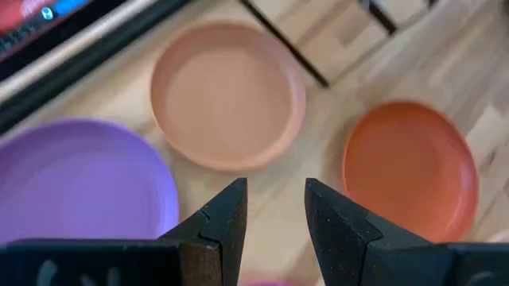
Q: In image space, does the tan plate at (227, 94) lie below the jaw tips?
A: No.
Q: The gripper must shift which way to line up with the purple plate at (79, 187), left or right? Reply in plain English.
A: To reach the purple plate at (79, 187), the hand has to go left.
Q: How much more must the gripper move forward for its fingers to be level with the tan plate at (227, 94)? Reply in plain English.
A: The remaining forward travel before the fingers are even with the tan plate at (227, 94) is 9.1 inches.
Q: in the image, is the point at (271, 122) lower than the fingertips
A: No.
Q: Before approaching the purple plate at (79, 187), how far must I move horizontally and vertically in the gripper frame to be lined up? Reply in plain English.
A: The in-plane displacement from the gripper axis to the purple plate at (79, 187) amounts to 7.8 inches left and 3.1 inches down.
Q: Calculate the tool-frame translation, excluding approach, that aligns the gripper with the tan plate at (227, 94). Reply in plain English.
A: The planar move that aligns the end effector with the tan plate at (227, 94) is 1.9 inches left and 0.2 inches up.
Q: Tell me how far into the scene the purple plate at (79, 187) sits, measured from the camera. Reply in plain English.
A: The camera's distance to the purple plate at (79, 187) comes out to 10.7 inches.
